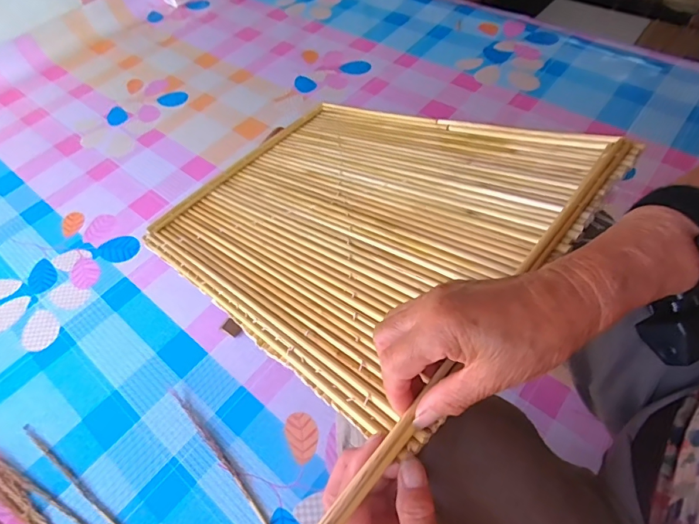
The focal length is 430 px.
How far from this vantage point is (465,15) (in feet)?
3.912

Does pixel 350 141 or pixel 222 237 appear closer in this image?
pixel 222 237

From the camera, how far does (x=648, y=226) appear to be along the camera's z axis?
246 millimetres

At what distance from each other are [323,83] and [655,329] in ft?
3.450

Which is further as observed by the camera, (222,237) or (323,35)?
(323,35)

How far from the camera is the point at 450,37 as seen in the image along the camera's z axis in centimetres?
119.5

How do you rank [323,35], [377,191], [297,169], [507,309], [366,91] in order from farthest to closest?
[323,35] → [366,91] → [297,169] → [377,191] → [507,309]

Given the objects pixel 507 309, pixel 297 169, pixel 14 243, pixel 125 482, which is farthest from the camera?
pixel 14 243

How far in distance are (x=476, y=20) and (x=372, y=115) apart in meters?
0.812

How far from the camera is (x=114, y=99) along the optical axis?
117.1 cm

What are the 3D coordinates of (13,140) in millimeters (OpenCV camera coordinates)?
(-846, -306, 1081)

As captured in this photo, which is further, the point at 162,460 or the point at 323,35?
the point at 323,35

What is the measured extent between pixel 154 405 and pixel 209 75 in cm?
90.4

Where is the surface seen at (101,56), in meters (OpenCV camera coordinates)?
(-0.726, -0.601, 1.256)

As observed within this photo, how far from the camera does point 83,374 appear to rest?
0.740 m

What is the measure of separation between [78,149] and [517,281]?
1.153m

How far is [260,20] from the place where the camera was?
133.4 cm

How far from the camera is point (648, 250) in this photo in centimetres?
23.6

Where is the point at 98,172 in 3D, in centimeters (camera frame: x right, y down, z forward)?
(-59.5, -21.4, 102.0)

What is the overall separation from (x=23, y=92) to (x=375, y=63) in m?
0.975

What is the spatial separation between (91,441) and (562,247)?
729 mm

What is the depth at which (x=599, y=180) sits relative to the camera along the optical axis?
357 millimetres

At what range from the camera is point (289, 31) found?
1.292 meters
